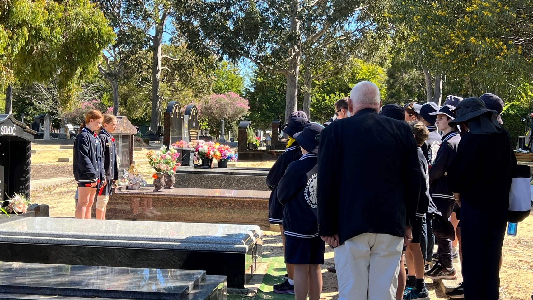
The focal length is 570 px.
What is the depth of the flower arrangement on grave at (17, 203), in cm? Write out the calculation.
Opposite edges: (7, 204), (28, 204)
Physical span ≈ 26.4 cm
Span in pixels = 28 − 7 = 21 px
Depth = focal length × physical span ÷ span in pixels = 570 × 26.4 ÷ 21 = 716.6 cm
